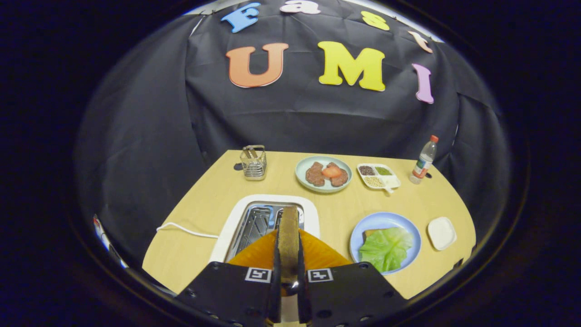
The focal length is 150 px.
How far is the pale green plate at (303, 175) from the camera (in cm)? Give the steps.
True size: about 20.8 cm
Edges: (296, 174), (352, 174)
Size in pixels = 352 - 296 = 56 px
Depth = focal length * true size / size in pixels = 150 * 20.8 / 56 = 55.7 cm
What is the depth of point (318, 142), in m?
0.759
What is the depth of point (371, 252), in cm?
23.2
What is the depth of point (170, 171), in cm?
55.9
